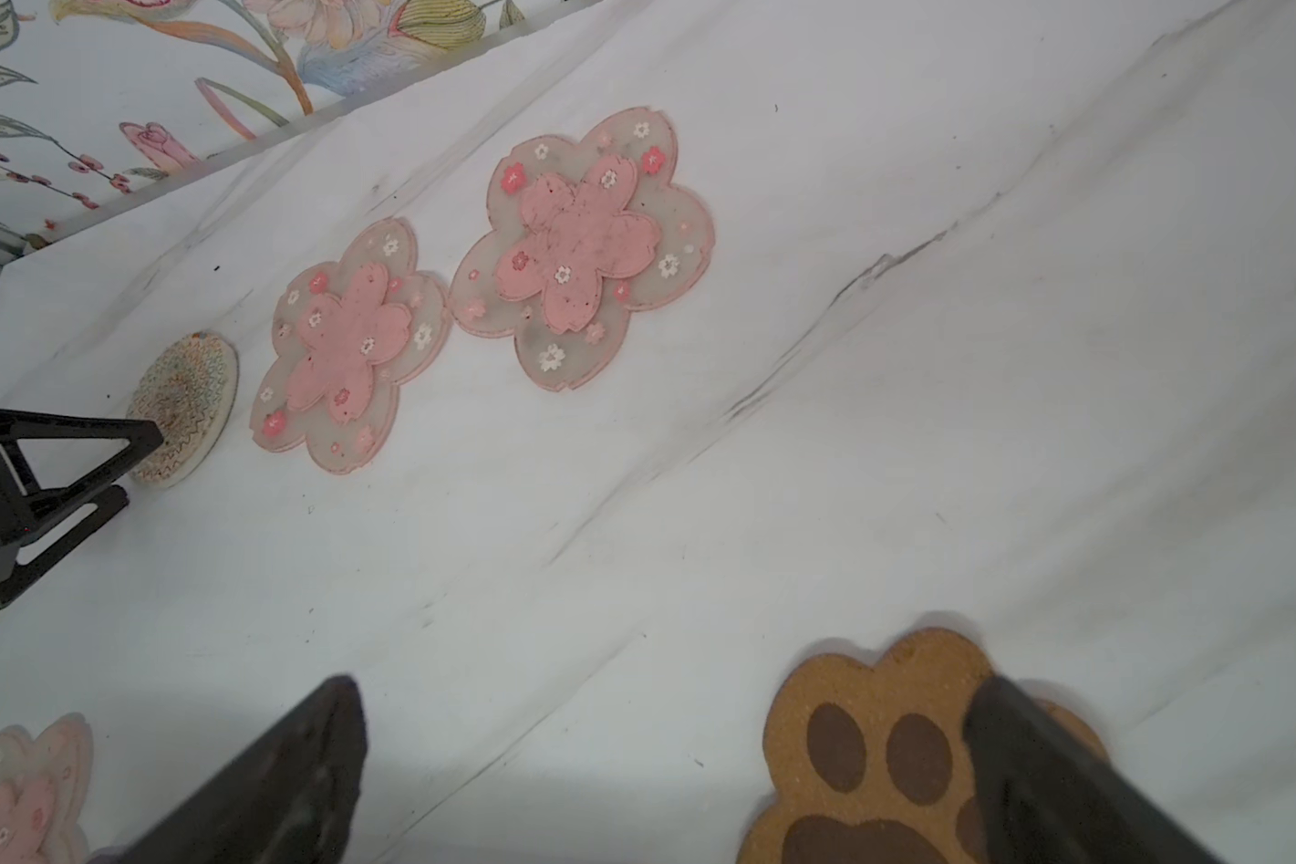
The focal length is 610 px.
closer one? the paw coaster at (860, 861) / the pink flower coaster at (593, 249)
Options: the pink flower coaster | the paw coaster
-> the paw coaster
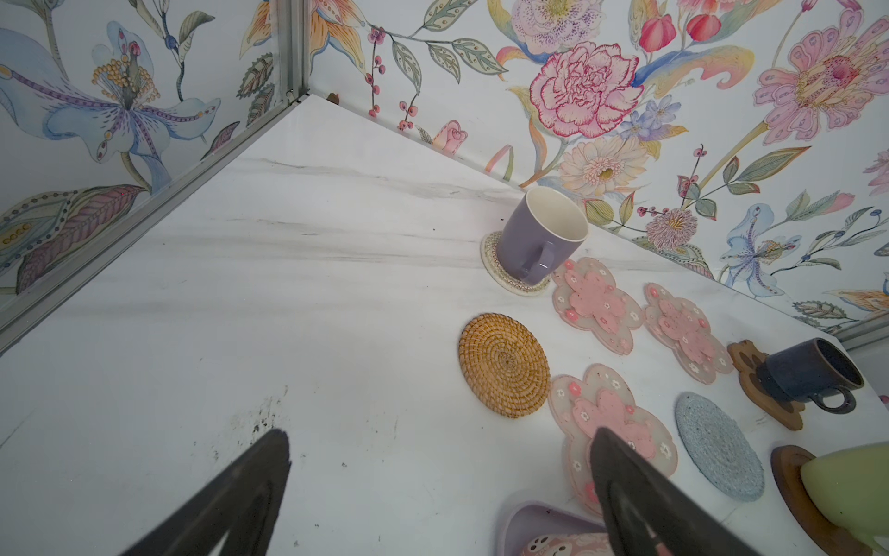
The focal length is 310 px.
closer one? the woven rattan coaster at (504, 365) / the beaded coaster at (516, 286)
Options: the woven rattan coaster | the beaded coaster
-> the woven rattan coaster
